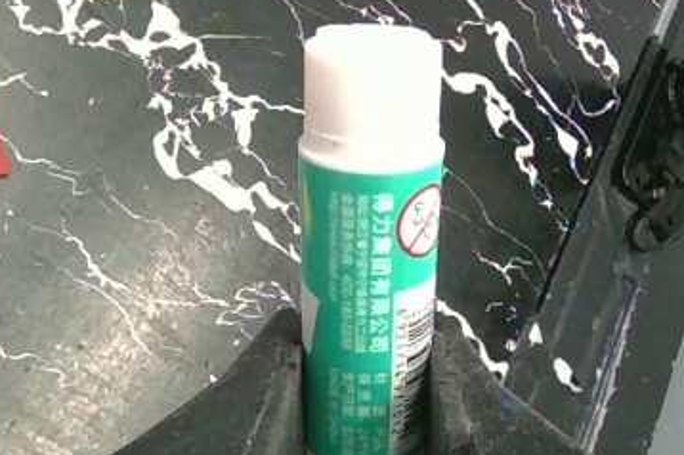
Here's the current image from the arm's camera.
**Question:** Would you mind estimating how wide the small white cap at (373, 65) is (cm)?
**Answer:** 1.7 cm.

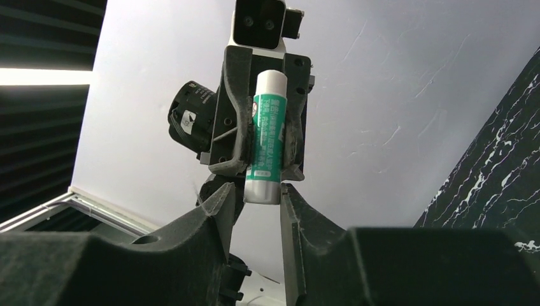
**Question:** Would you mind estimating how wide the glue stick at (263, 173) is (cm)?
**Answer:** 1.6 cm.

